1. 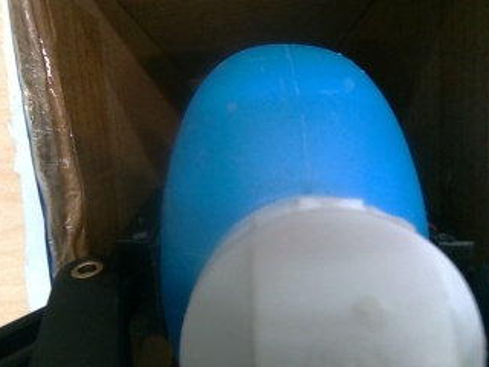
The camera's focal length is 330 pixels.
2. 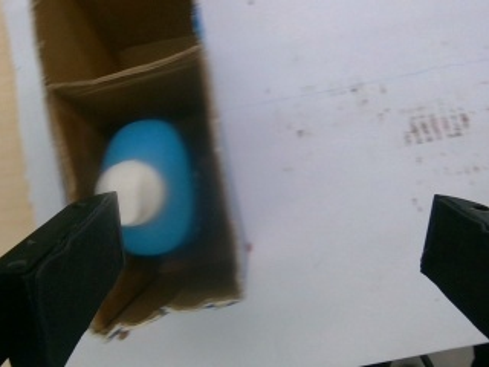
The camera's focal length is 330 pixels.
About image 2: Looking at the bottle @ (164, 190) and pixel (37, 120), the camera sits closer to the bottle @ (164, 190).
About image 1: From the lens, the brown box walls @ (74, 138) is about 6.8 cm away.
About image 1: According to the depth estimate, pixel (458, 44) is 8.0 cm from the camera.
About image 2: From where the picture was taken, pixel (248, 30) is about 36.8 cm away.
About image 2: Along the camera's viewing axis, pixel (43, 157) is 36.7 cm out.
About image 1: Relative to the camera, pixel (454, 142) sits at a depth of 8.1 cm.
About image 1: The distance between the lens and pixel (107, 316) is 6.1 cm.
